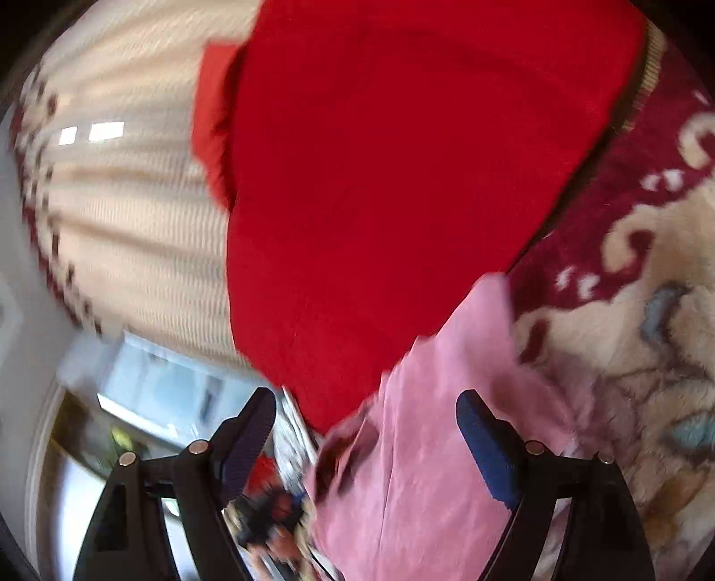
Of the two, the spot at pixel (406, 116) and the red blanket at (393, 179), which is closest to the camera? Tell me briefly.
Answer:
the spot at pixel (406, 116)
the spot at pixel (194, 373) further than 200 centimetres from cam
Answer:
nope
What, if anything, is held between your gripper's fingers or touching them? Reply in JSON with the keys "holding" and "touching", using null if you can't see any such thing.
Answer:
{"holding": null, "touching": "pink cloth"}
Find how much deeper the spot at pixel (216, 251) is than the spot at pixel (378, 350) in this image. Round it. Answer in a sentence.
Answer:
That's about 43 centimetres.
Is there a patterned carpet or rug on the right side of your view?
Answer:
Yes, there is.
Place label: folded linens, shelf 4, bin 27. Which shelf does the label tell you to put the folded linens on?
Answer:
The label says to put the folded linens on shelf 4.
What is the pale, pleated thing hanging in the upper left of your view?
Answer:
A curtain
